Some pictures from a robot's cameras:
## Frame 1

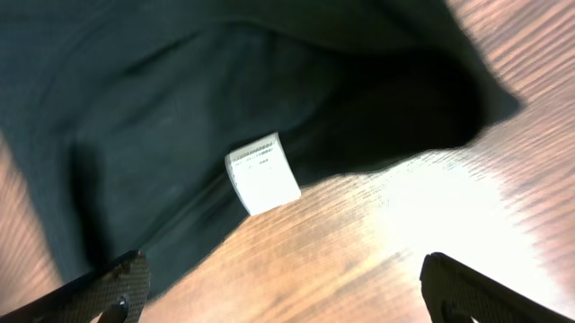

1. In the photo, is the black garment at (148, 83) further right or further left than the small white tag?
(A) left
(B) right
A
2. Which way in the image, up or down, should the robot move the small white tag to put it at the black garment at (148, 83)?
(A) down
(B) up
B
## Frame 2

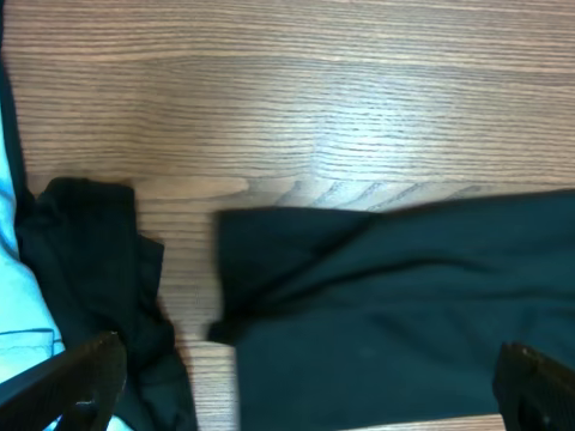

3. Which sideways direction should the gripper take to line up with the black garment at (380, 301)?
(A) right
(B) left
A
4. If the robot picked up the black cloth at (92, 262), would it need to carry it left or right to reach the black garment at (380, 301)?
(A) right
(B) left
A
